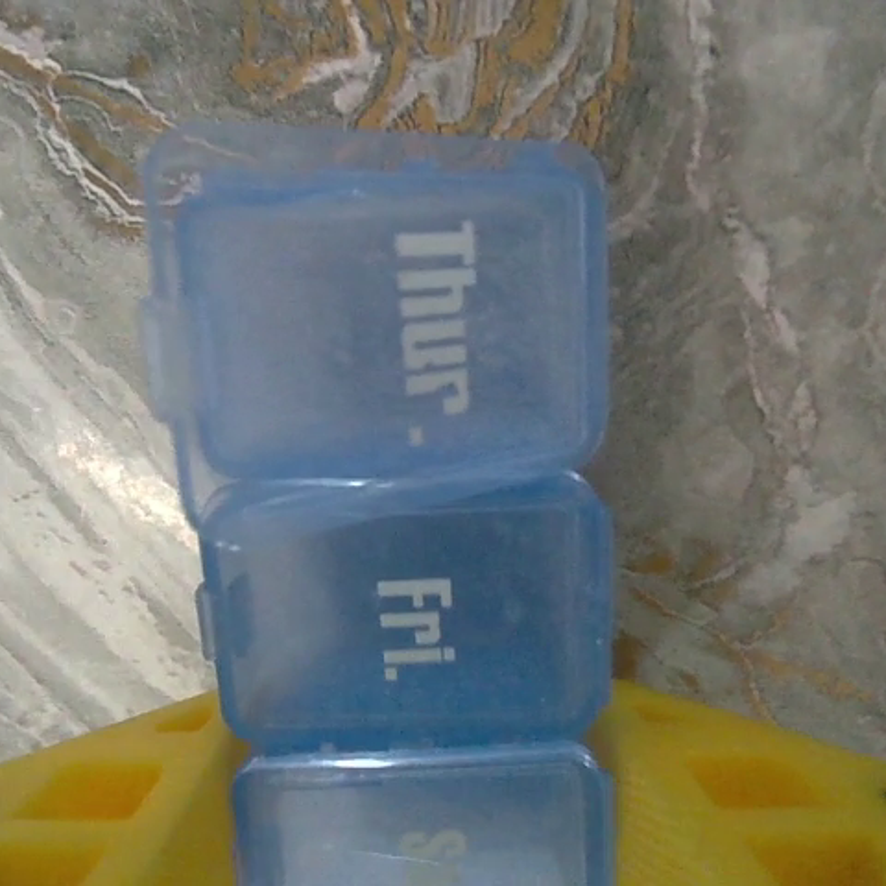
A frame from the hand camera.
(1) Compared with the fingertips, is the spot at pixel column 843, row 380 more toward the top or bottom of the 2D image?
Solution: Top.
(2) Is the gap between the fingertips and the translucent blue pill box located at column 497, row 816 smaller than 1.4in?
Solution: Yes.
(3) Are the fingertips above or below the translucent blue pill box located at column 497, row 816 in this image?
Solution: Above.
